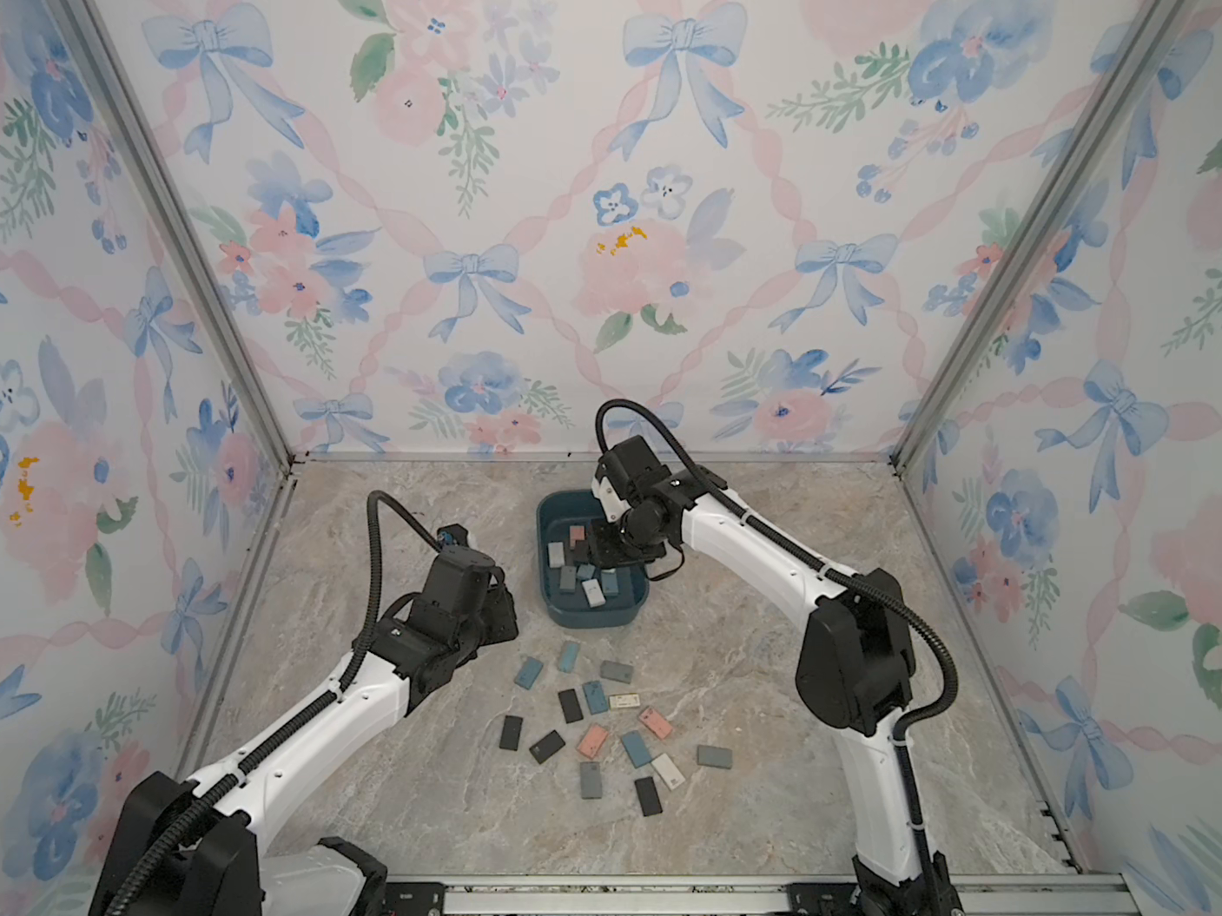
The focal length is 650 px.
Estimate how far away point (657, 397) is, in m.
1.161
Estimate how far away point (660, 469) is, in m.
0.773
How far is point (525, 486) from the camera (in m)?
1.185
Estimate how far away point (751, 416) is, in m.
1.195
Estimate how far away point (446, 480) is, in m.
1.192
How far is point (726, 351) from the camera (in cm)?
109.4
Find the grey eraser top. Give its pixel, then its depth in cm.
(614, 671), 95.5 cm
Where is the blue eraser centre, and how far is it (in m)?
(597, 699), 0.922 m
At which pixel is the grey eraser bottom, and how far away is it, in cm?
(591, 773), 86.1 cm
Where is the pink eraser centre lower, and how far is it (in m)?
(594, 738), 0.887 m
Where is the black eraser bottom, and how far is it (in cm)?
(649, 798), 84.2 cm
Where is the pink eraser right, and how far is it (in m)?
(648, 715), 0.904 m
